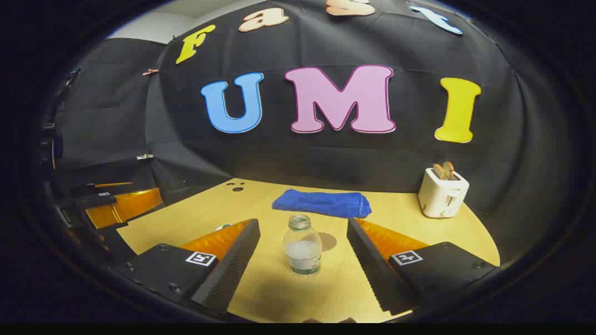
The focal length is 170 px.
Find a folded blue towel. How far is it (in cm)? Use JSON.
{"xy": [322, 203], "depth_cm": 62.9}
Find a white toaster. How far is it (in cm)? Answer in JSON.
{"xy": [442, 192], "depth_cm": 39.0}
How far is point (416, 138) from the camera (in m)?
0.53
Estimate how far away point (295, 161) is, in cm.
69.9
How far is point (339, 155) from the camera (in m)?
0.64
